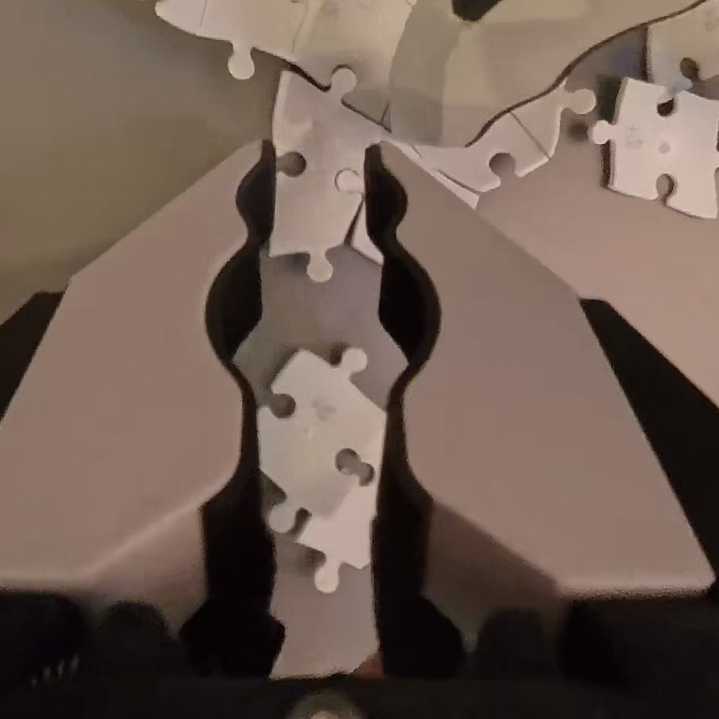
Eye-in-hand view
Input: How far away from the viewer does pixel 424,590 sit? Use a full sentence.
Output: The depth of pixel 424,590 is 8.2 centimeters.
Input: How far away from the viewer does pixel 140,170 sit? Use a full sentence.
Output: The depth of pixel 140,170 is 15.7 centimeters.
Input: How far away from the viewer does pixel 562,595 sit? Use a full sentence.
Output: The depth of pixel 562,595 is 6.8 centimeters.
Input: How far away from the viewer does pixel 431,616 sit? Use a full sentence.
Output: The depth of pixel 431,616 is 18.1 centimeters.
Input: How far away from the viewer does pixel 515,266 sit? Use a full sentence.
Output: The depth of pixel 515,266 is 10.1 centimeters.
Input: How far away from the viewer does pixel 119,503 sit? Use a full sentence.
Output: The depth of pixel 119,503 is 7.1 centimeters.
